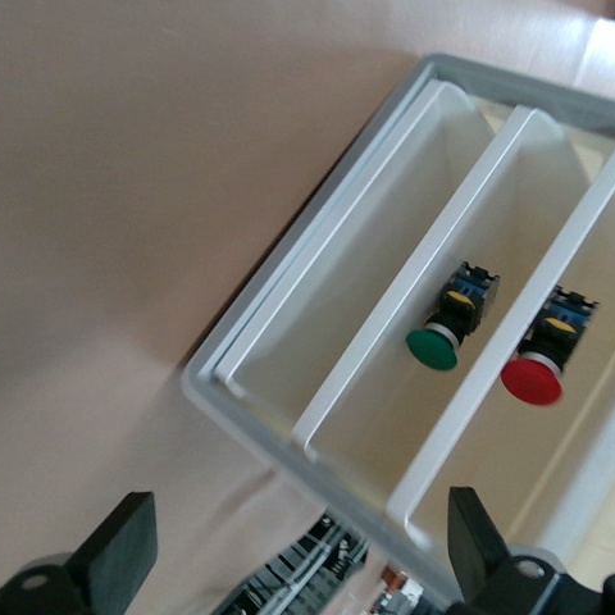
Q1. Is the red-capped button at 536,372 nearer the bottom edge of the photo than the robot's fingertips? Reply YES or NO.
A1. NO.

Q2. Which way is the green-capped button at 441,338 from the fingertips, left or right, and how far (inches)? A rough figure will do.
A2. Should be 3 in to the right.

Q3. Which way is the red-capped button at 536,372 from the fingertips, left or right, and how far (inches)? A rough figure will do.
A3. Should be 5 in to the right.

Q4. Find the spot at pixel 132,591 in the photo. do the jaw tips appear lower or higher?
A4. In the photo, the jaw tips appear higher than the spot at pixel 132,591.

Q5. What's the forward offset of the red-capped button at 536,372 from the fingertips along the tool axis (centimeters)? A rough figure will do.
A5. Around 13 cm to go.

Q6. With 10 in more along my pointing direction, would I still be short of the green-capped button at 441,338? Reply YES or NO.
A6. NO

